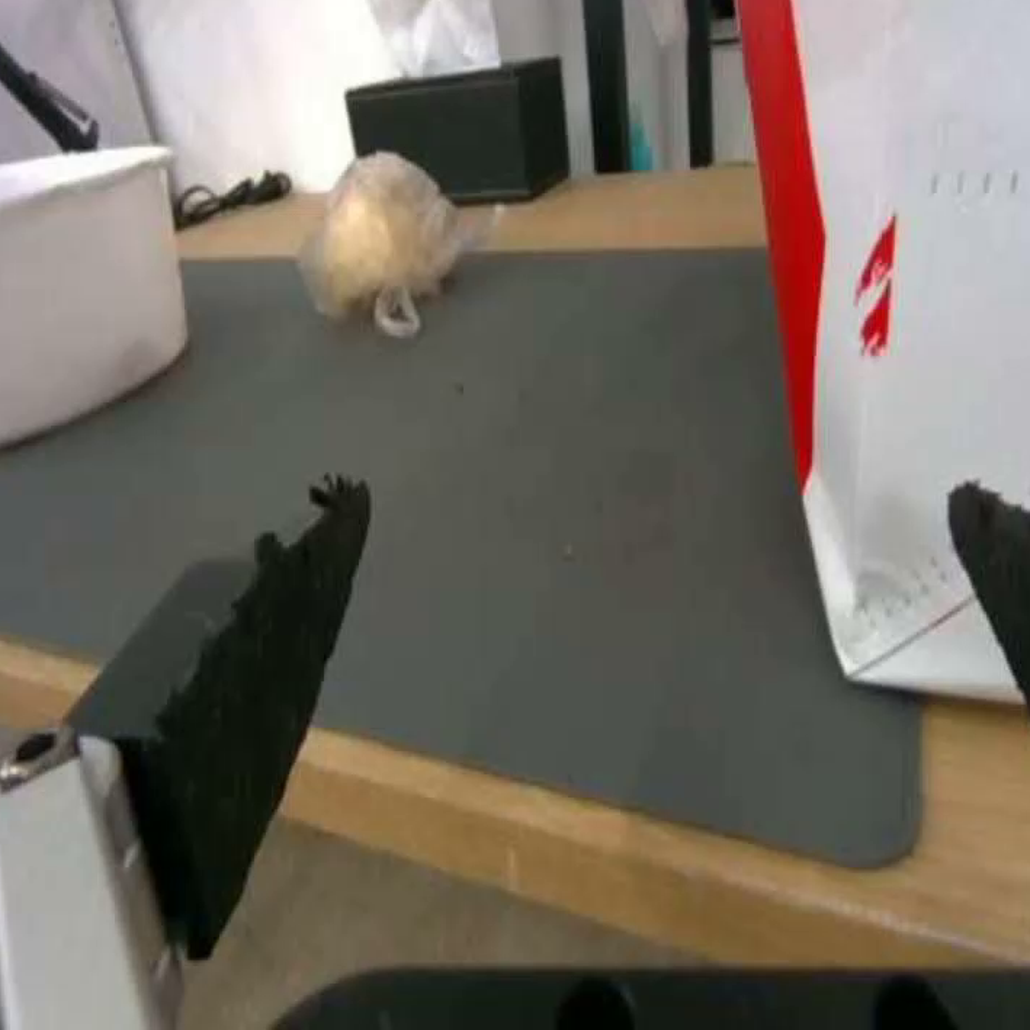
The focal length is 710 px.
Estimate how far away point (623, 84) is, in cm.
91.3
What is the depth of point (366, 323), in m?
0.505
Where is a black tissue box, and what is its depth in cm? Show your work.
Location: (484, 131)
Opposite edges: (358, 155), (564, 124)
Size in pixels = sqrt((564 - 358)^2 + (155 - 124)^2) = 208 px
Actual size ≈ 22.4 cm
Distance = focal length * actual size / size in pixels = 710 * 22.4 / 208 = 76.5 cm
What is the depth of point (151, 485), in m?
0.368
